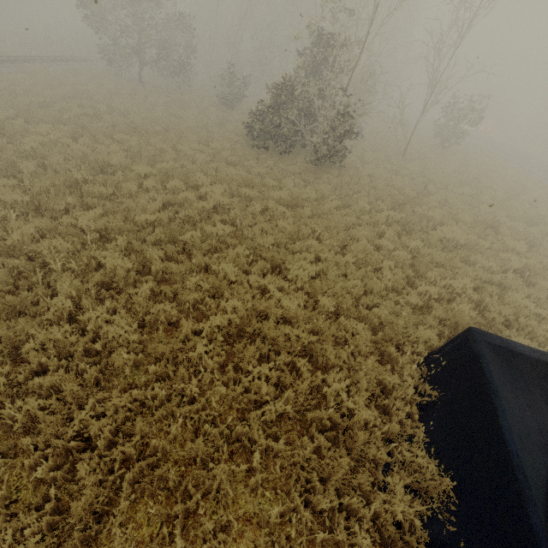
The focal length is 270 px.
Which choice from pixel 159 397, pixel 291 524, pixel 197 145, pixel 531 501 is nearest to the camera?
pixel 531 501

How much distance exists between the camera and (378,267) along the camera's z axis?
850 cm

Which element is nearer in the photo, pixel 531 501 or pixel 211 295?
pixel 531 501

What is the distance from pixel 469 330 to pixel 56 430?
6.54m

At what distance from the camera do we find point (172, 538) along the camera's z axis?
3309 millimetres

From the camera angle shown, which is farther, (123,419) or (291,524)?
(123,419)

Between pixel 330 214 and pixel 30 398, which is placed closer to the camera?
pixel 30 398

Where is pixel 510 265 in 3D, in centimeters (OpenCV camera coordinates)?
(822, -28, 951)

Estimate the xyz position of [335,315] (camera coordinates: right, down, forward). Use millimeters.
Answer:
(1506, 1022, 6742)

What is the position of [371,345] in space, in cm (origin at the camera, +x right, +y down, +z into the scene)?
(208, 153, 587)

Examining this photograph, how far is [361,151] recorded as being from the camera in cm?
1947

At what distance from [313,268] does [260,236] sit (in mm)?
2199

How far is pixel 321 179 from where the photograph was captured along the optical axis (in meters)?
13.6

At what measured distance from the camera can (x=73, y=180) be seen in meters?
8.97

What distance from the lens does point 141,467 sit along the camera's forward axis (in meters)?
3.64

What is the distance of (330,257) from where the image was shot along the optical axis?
26.5 ft

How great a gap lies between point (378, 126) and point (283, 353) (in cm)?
3229

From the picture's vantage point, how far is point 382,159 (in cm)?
1836

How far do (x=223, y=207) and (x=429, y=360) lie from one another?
756cm

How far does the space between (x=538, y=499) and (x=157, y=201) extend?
394 inches

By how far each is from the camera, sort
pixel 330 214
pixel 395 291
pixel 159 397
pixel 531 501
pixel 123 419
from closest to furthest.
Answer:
pixel 531 501
pixel 123 419
pixel 159 397
pixel 395 291
pixel 330 214

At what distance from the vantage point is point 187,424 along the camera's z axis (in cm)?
407

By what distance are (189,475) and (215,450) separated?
431 mm
